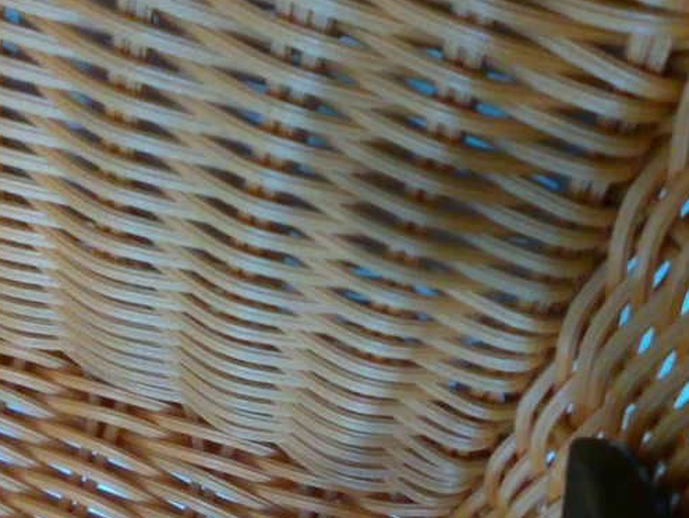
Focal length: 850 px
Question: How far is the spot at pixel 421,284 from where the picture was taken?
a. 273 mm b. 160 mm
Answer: b

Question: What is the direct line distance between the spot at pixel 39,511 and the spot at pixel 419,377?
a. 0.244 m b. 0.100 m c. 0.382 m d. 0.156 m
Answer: b

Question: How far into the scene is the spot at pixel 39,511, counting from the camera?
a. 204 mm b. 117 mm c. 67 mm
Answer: a

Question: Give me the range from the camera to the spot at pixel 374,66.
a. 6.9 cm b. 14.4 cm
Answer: b

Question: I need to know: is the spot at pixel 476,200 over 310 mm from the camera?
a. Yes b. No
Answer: b

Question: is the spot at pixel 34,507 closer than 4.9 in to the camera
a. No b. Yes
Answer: a

